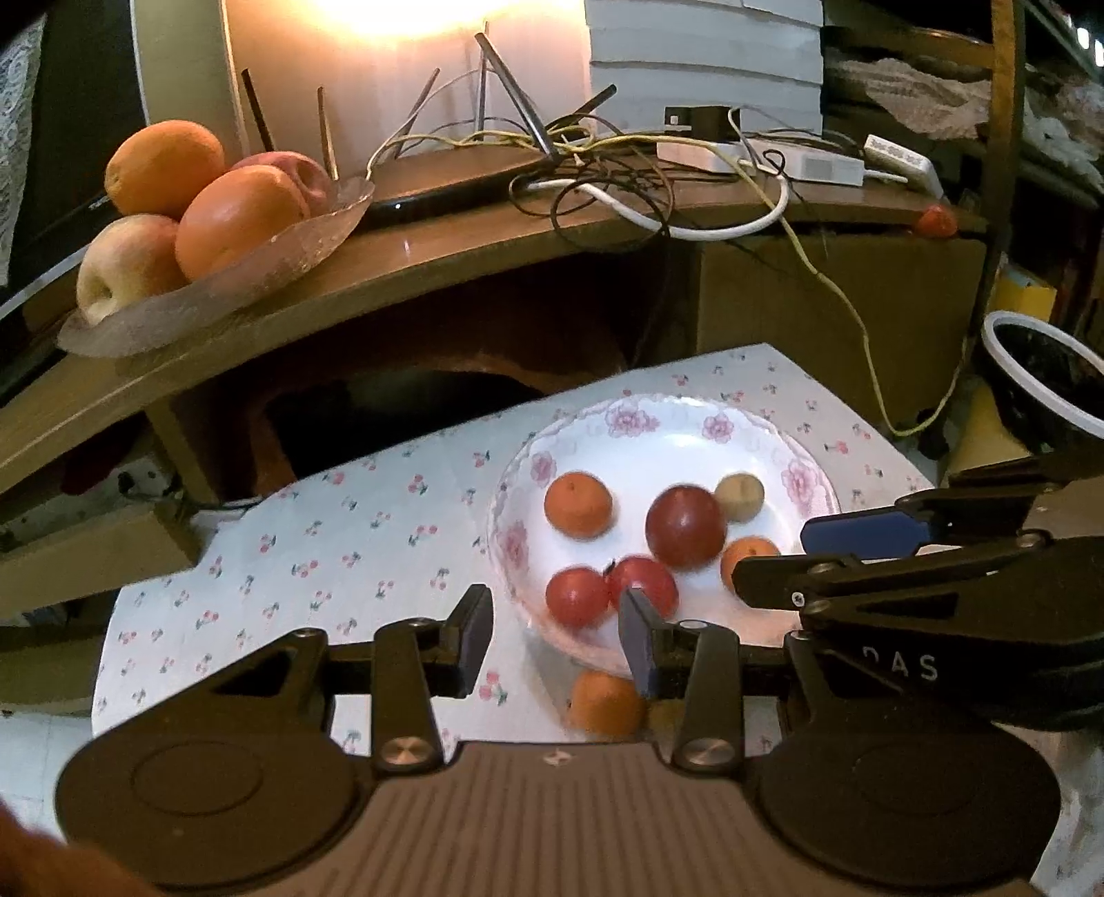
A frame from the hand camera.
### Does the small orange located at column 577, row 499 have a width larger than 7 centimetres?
No

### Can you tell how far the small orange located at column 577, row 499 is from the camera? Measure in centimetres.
26.2

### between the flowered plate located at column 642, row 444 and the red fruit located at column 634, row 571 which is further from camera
flowered plate

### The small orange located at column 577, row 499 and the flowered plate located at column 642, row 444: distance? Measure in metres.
0.074

